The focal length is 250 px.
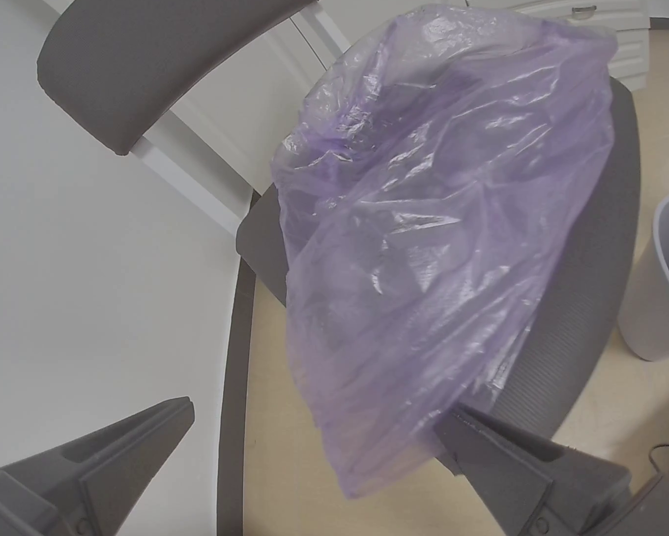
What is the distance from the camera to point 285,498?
0.49 meters

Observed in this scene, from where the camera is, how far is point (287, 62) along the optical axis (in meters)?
0.52

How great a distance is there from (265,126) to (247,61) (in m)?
0.19

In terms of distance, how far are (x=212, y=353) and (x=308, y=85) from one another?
2.593 ft

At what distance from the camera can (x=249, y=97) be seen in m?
0.58

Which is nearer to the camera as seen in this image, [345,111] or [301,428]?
[345,111]

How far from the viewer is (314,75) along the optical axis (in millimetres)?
558

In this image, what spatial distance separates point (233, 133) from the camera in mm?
652

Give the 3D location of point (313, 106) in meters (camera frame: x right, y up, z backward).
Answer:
(-0.018, 0.163, -0.231)

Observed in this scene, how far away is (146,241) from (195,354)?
352mm

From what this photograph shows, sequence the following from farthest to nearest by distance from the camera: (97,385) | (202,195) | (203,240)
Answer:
(203,240) → (97,385) → (202,195)

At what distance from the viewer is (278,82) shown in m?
0.56

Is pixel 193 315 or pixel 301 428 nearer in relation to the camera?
pixel 301 428

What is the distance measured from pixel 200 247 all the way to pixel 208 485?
0.72 m

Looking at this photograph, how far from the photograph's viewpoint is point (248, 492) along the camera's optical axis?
530 millimetres

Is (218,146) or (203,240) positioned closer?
(218,146)

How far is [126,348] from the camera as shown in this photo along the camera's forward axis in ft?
1.50

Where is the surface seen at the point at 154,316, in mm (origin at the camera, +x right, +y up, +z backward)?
(-465, -123, -554)

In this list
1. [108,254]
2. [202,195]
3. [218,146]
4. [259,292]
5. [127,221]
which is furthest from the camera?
[259,292]

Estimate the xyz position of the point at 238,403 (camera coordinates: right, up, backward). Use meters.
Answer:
(-0.284, -0.410, -0.671)

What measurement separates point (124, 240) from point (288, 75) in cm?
60.8

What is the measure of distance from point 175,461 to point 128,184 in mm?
773

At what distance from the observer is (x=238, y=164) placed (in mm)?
735
